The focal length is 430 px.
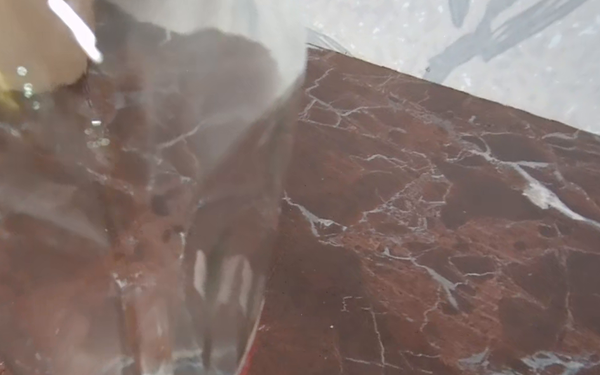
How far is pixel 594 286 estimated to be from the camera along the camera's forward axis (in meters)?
0.31

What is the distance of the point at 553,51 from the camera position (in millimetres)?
443

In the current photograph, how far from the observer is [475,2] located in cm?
45.0

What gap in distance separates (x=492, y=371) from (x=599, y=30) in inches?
11.41

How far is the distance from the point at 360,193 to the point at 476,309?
104 mm

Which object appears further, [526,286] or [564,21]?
[564,21]

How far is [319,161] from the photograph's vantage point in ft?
1.18

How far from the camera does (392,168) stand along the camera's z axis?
0.37 metres

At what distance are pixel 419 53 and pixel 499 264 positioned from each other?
24.2 centimetres

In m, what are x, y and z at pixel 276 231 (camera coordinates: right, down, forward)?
(-0.018, 0.029, 0.298)

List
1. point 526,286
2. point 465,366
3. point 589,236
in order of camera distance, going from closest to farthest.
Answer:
point 465,366
point 526,286
point 589,236

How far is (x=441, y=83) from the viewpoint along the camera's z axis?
1.606 ft

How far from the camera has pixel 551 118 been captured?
0.46 m

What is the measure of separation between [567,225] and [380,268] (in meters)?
0.14

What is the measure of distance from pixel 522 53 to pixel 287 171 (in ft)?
0.78

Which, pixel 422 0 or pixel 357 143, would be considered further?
pixel 422 0

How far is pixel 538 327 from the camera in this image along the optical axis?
0.918 ft

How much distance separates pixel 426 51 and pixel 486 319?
0.921 ft

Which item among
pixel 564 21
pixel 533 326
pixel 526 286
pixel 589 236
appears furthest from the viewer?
pixel 564 21

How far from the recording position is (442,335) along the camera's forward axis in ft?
0.86

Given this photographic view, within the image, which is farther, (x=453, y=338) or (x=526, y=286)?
(x=526, y=286)

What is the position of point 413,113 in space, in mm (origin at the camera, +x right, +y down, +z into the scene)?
(90, -57, 427)

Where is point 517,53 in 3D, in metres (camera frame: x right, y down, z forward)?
(0.175, -0.102, 0.453)
